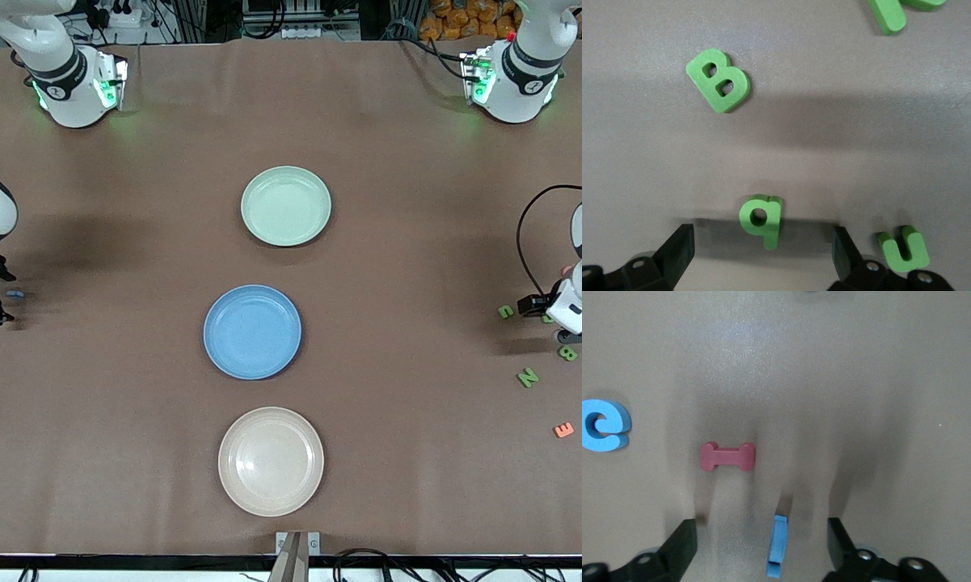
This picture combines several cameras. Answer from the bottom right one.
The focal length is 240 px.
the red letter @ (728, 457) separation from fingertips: 2 inches
